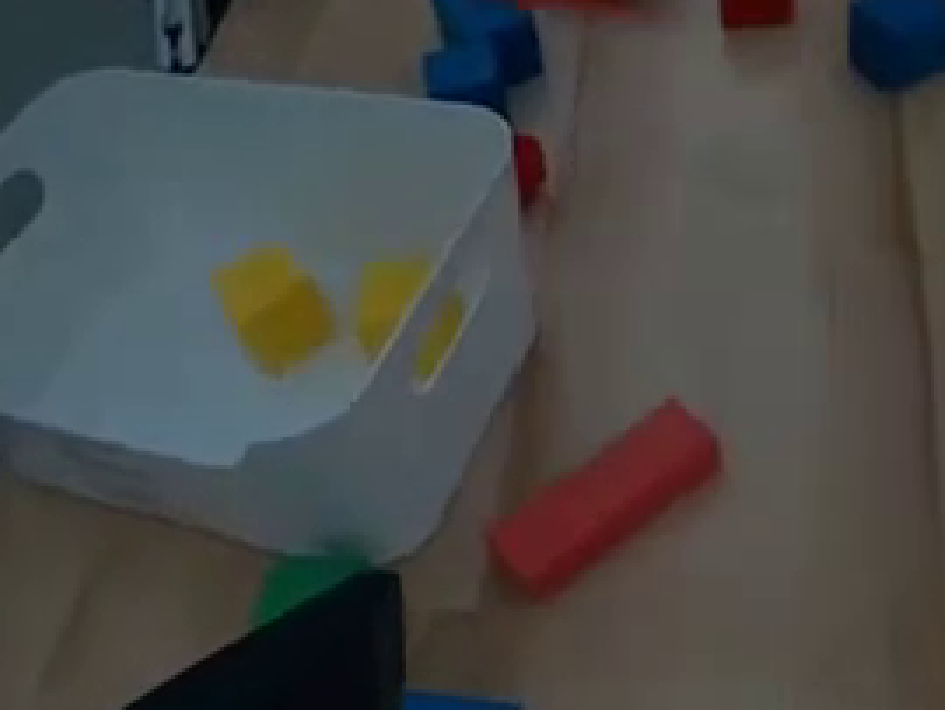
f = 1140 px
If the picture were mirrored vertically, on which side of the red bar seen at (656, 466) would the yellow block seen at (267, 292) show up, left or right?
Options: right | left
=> left
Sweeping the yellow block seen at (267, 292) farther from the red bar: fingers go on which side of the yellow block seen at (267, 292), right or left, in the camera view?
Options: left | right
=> right
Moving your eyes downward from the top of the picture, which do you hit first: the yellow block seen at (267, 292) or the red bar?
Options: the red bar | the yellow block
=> the yellow block
